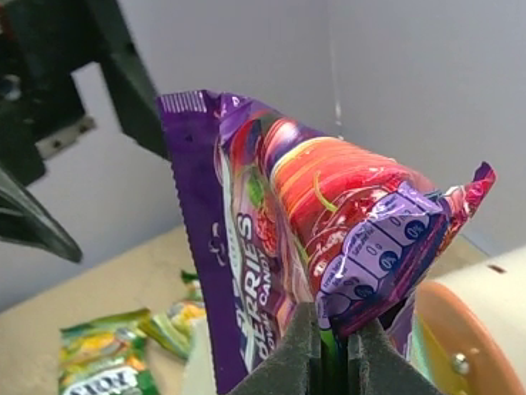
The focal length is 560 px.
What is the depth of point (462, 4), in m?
0.694
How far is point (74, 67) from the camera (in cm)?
32.9
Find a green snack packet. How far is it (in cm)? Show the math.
Location: (106, 374)
Edge pixels: (60, 370), (144, 360)
Apparent span = sqrt((144 - 60)^2 + (370 - 360)^2) = 85 px
Physical span: about 11.9 cm
Distance = focal length * physical span / apparent span = 560 * 11.9 / 85 = 78.4 cm
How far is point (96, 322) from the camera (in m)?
0.819
